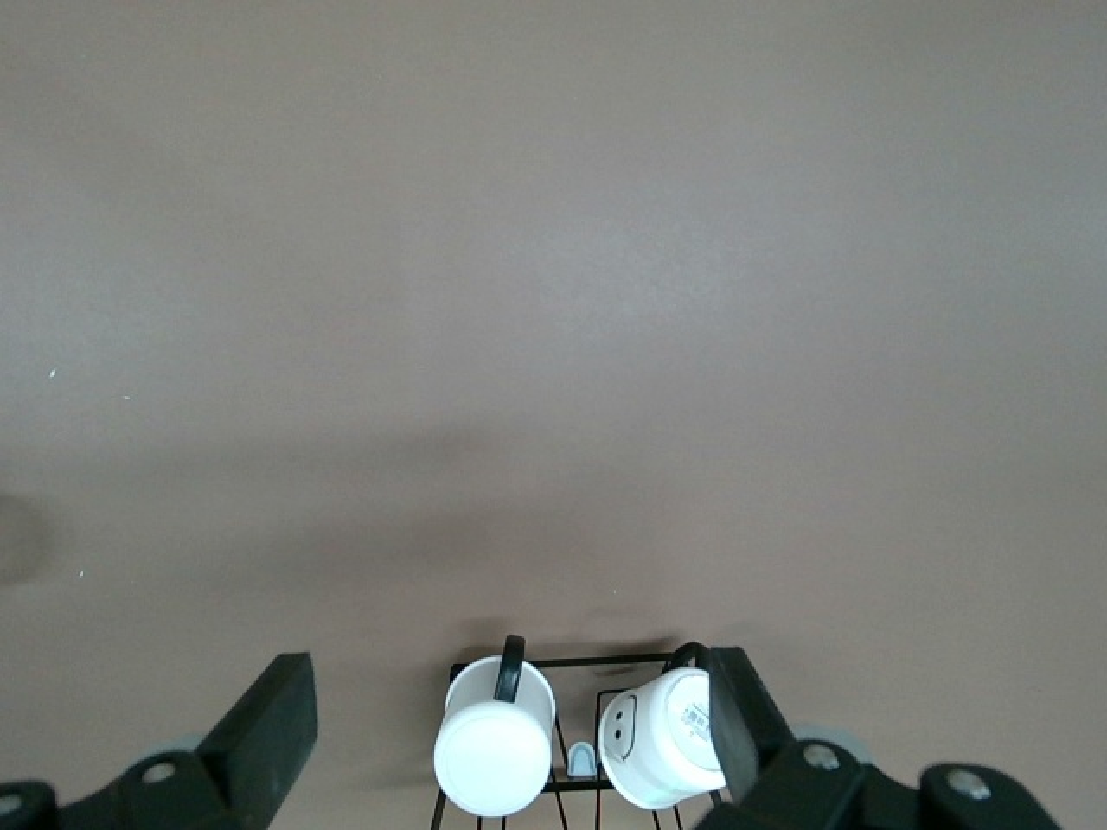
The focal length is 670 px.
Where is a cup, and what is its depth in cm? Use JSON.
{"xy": [493, 756], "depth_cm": 48.8}
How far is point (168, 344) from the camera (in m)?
0.593
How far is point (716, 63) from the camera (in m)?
0.574
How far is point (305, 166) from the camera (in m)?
0.577
